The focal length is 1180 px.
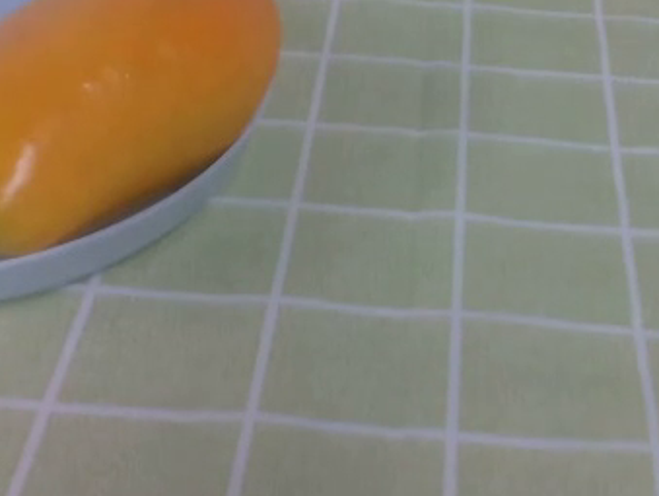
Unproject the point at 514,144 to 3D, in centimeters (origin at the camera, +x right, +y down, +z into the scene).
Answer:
(6.1, -3.4, 38.3)

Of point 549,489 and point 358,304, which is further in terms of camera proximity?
point 358,304

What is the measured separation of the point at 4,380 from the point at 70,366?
1.6 centimetres

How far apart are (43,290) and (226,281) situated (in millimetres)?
49

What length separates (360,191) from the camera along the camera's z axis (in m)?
0.363

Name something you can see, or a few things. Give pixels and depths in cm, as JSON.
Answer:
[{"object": "mango", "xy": [100, 92], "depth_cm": 31.8}]

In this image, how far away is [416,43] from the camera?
427 millimetres

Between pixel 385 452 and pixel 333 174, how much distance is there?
0.109 m

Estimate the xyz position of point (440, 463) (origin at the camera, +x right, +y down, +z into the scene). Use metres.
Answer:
(0.027, 0.053, 0.288)

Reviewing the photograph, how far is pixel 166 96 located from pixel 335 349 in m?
0.084

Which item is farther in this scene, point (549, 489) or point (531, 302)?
point (531, 302)

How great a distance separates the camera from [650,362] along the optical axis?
314 millimetres

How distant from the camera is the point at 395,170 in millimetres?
372

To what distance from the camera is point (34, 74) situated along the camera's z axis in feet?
1.039

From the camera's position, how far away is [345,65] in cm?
41.4

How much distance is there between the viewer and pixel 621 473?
0.287 m

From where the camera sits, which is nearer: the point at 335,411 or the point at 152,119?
the point at 335,411

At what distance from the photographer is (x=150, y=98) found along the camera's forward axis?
325mm
